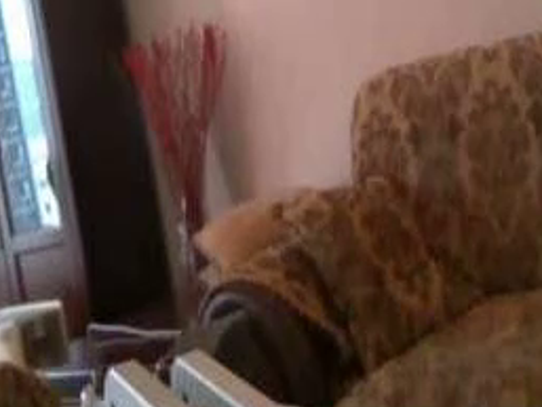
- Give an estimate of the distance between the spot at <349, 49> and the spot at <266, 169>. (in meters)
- 0.507 meters
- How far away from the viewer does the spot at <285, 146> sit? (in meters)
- 2.583 meters
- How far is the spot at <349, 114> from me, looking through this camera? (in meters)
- 2.396 meters
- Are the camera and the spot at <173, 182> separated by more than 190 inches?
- no
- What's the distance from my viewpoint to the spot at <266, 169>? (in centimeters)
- 265.3 centimeters
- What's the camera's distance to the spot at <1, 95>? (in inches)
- 116.0 inches
